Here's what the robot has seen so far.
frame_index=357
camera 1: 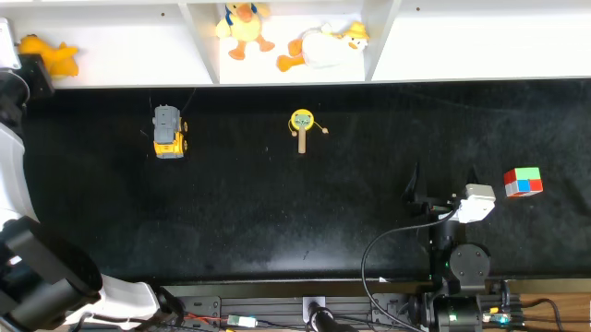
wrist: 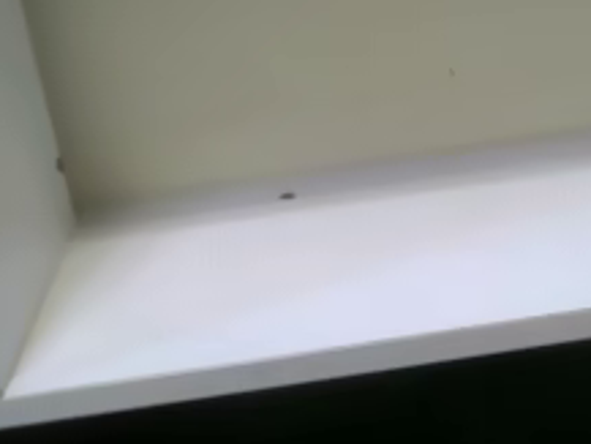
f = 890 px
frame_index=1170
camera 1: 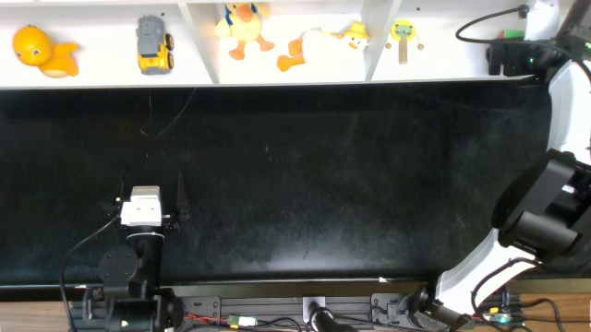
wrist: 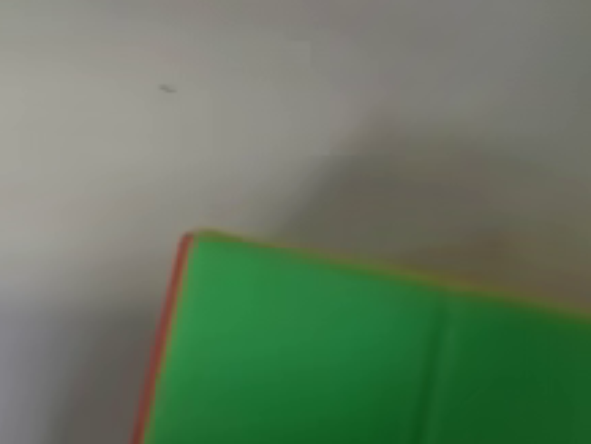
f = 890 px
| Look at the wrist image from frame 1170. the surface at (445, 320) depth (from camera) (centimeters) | 10.4 |
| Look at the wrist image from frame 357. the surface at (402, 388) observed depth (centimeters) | 44.2 |
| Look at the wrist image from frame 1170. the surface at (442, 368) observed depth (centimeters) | 10.2 |
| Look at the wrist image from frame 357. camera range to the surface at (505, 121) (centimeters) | 45.7 |
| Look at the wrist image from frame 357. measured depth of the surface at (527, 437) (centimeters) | 39.4 |
